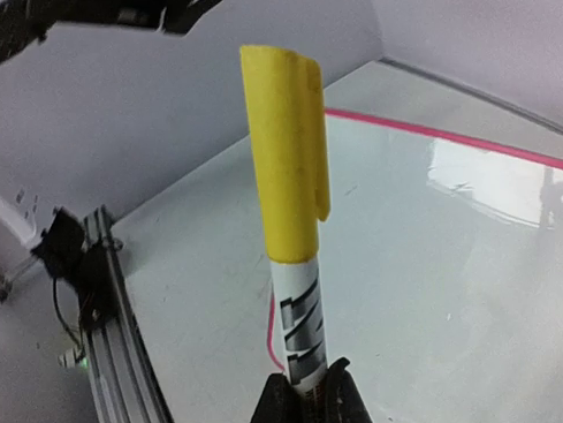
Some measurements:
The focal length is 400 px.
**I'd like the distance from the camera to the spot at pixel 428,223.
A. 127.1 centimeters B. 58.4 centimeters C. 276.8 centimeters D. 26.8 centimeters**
D

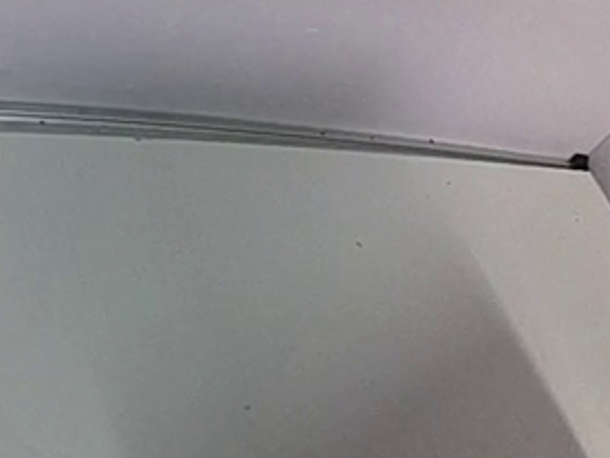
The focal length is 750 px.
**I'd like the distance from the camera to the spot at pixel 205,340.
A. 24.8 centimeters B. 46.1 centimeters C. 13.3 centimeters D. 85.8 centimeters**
B

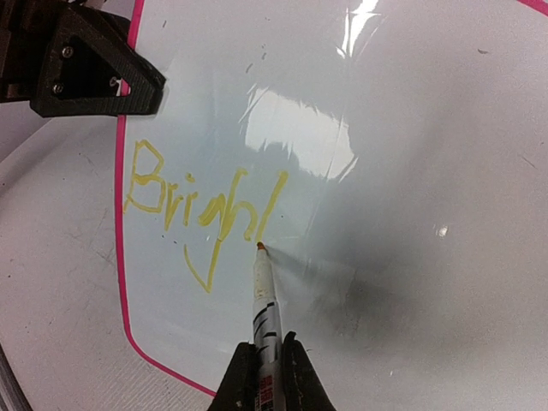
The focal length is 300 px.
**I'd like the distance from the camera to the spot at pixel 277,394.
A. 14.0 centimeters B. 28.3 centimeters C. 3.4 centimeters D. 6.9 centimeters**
D

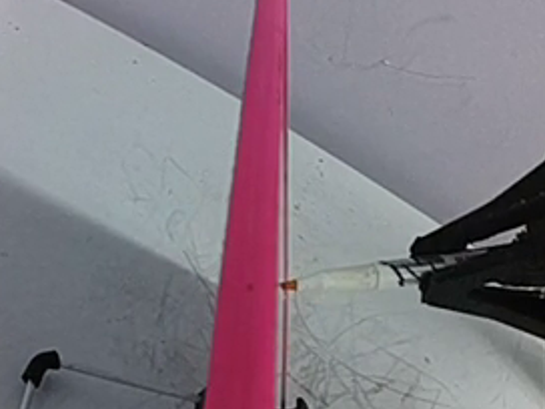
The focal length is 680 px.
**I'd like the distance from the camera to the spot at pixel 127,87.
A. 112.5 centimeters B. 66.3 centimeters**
B

